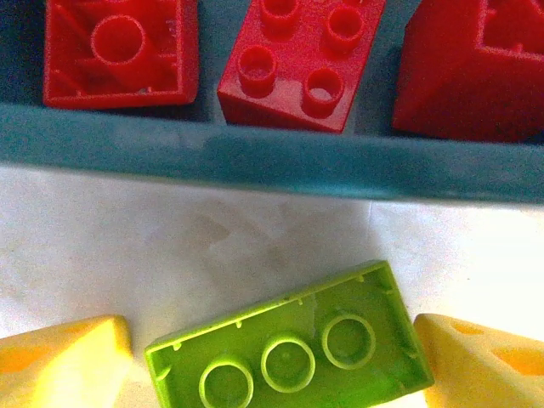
Q: Please report the distance between the lens and point column 113, row 85. In cm, please. Number only.
A: 8.7
Q: If I'm looking through this camera, how far away is point column 302, row 255 in cm? Number only.
A: 9.6
Q: What distance is point column 48, row 232 from the camera at in cm? Number only.
A: 9.7
Q: How far into the scene is point column 470, row 240, counting from the camera in cm? Number only.
A: 9.7
Q: How far back from the lens is point column 398, row 365 in cm? Number only.
A: 8.2
Q: How far is point column 269, row 125 from me, looking through this camera in cm? Number only.
A: 8.7
Q: distance from camera to point column 223, row 300 in cm? Number only.
A: 9.5
